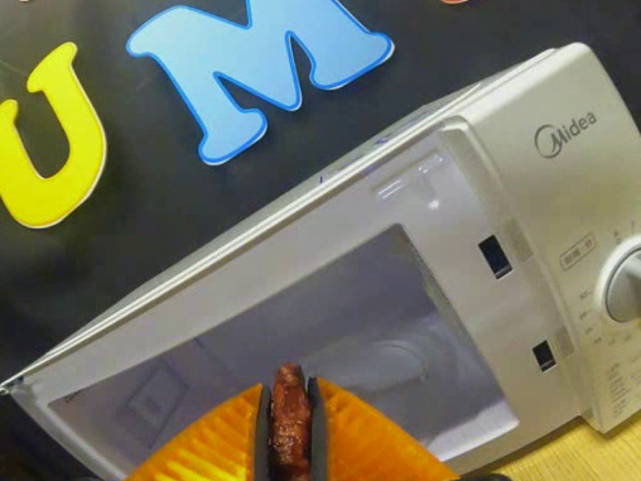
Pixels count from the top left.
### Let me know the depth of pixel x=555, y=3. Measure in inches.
approximately 19.7 in

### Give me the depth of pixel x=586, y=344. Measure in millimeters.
approximately 163 mm

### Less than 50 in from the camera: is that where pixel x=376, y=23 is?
yes

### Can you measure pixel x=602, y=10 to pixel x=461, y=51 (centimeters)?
approximately 32.5 cm

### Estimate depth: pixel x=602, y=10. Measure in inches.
approximately 19.1 in

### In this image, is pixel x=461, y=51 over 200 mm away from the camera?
yes

